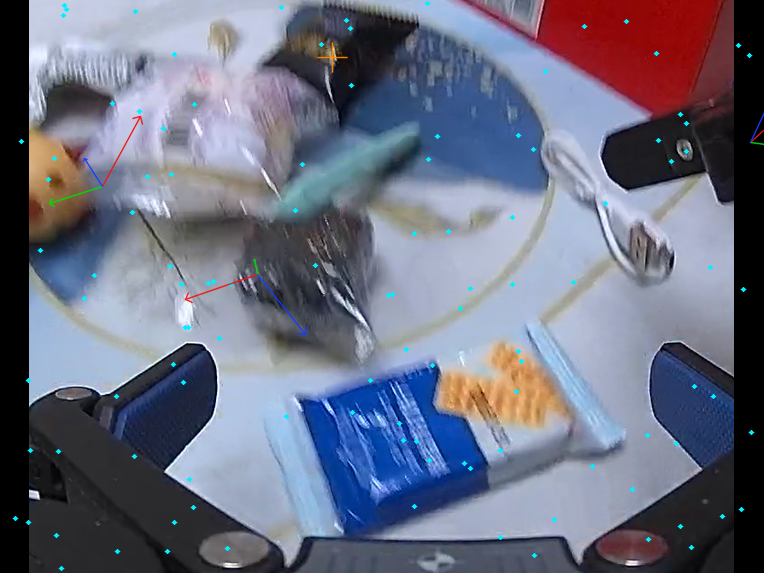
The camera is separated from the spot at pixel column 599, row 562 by 6 cm.
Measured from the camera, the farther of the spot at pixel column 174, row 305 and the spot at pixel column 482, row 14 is the spot at pixel column 482, row 14.
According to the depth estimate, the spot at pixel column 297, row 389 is 21 cm from the camera.
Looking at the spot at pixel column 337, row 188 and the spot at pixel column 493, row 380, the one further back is the spot at pixel column 337, row 188.
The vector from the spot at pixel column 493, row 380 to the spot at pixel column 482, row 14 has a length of 25 cm.
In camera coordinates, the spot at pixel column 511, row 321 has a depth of 23 cm.
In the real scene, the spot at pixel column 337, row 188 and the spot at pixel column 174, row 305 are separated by 7 cm, point to point.
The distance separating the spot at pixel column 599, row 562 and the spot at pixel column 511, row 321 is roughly 18 cm.
